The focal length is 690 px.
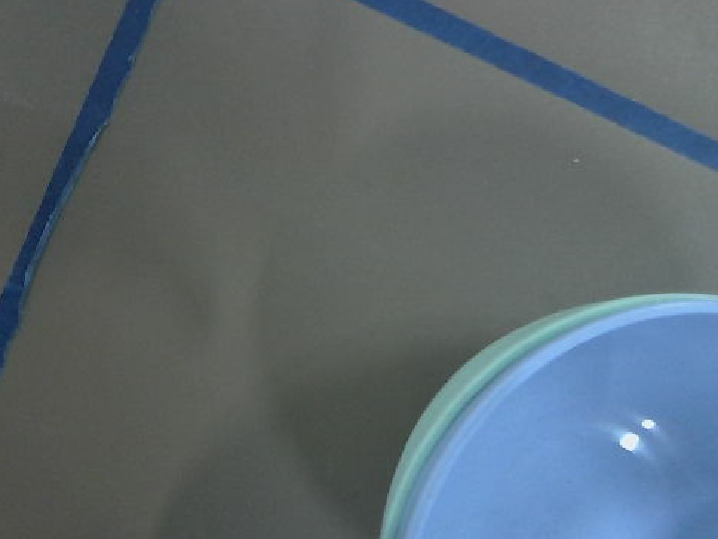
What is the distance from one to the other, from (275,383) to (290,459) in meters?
0.027

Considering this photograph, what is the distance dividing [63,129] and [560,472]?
0.632 ft

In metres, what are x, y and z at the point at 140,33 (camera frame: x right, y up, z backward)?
(-0.071, 0.077, -0.221)

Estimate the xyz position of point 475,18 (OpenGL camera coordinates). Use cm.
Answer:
(3.9, 8.5, -23.1)

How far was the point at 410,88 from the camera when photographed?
0.758 ft

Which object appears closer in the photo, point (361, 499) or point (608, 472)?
point (608, 472)

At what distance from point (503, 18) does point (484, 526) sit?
166mm

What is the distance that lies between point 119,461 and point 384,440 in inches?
3.52

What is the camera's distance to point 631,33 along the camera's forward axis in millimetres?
237

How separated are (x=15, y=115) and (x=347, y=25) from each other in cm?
11.2

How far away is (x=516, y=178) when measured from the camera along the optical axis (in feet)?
0.778

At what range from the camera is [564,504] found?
220mm

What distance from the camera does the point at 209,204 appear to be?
0.745 feet

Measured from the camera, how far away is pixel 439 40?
231 mm

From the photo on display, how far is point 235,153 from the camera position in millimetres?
227

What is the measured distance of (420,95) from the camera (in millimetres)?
232

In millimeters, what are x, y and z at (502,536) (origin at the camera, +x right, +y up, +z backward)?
(44, -83, -217)

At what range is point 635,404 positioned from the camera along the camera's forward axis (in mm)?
216

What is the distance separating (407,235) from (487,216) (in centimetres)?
2.9
